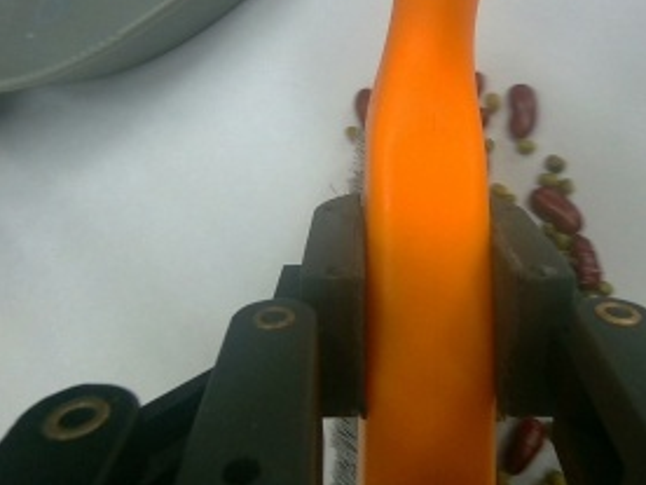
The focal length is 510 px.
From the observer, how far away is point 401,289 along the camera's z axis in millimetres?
81

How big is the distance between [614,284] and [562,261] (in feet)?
0.24

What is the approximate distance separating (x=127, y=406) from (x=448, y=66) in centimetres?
6.3

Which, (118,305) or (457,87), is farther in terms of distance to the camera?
(118,305)

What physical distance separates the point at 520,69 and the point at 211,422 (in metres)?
0.14

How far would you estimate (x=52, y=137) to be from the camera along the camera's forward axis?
210mm

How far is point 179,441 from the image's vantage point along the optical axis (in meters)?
0.07

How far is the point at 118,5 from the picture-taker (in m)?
0.21

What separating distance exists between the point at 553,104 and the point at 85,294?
0.553 ft

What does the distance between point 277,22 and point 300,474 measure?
17.4 cm

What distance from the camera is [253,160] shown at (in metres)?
0.18

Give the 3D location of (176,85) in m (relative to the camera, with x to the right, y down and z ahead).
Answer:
(-0.054, -0.058, 0.196)

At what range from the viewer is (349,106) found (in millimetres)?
170

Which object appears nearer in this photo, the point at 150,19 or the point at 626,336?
the point at 626,336

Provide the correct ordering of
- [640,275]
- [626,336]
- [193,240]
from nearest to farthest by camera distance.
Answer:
1. [626,336]
2. [640,275]
3. [193,240]

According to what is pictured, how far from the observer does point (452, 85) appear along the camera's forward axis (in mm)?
76

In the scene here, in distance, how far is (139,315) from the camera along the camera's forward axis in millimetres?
178

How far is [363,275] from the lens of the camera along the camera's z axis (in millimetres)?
76

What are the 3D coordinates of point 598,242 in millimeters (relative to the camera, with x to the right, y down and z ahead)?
(77, 0, 134)

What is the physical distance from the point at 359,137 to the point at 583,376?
11.7cm

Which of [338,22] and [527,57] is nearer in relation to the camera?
[527,57]

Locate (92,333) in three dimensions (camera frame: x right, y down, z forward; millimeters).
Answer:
(-78, 31, 182)

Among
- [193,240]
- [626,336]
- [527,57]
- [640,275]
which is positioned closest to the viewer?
[626,336]
